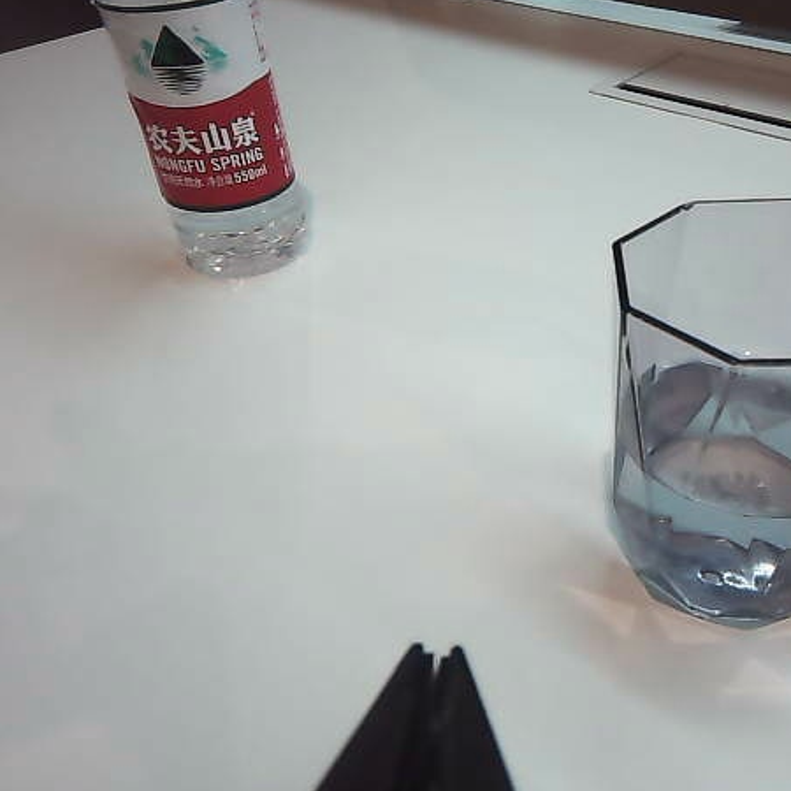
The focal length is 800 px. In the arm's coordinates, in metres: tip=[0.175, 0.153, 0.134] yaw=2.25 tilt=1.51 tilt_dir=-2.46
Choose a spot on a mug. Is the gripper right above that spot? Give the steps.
Mug: at (769, 408)
Spot straight below the gripper: below the picture
Offset right in the picture ~ 0.066 m
Offset up in the picture ~ 0.090 m
Picture right, in the arm's axes = (cos(yaw), sin(yaw)) = (cos(2.25), sin(2.25)) = (-0.628, 0.778)
Picture up, in the arm's axes = (-sin(yaw), cos(yaw)) = (-0.778, -0.628)
Move = offset right * picture right + offset up * picture up = 0.066 * (-0.628, 0.778) + 0.090 * (-0.778, -0.628) = (-0.111, -0.005) m
Goal = tip + move = (0.175, 0.153) + (-0.111, -0.005) = (0.064, 0.148) m
Length of the move = sqrt((-0.111)**2 + (-0.005)**2) = 0.111 m
Lined up (within 0.02 m)? 0.111 >= 0.02, so no
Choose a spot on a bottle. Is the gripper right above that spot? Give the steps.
Bottle: at (206, 109)
Spot straight below the gripper: below the picture
Offset right in the picture ~ -0.132 m
Offset up in the picture ~ 0.294 m
Picture right, in the arm's axes = (cos(yaw), sin(yaw)) = (cos(2.25), sin(2.25)) = (-0.628, 0.778)
Picture up, in the arm's axes = (-sin(yaw), cos(yaw)) = (-0.778, -0.628)
Move = offset right * picture right + offset up * picture up = -0.132 * (-0.628, 0.778) + 0.294 * (-0.778, -0.628) = (-0.146, -0.287) m
Goal = tip + move = (0.175, 0.153) + (-0.146, -0.287) = (0.029, -0.134) m
Length of the move = sqrt((-0.146)**2 + (-0.287)**2) = 0.322 m
Lined up (within 0.02 m)? 0.322 >= 0.02, so no
